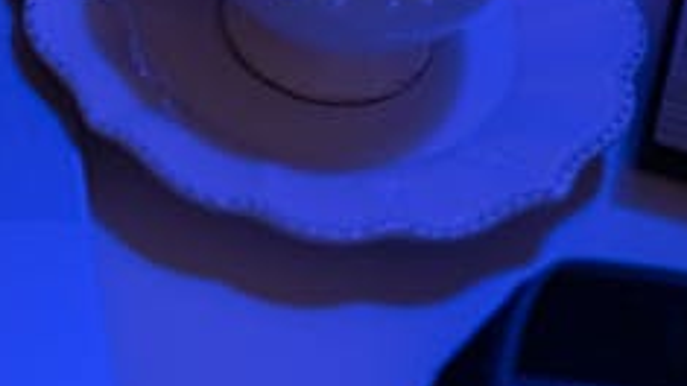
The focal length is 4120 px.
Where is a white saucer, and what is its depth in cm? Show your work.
Location: (287, 141)
Endpoints: (24, 16), (624, 124)
Apparent size = √((624 - 24)² + (124 - 16)²) = 610 px
Physical size ≈ 13.0 cm
Distance = focal length × physical size / apparent size = 4120 × 13.0 / 610 = 87.8 cm
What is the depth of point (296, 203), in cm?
85.2
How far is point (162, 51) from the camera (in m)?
0.884
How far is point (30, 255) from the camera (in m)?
0.841
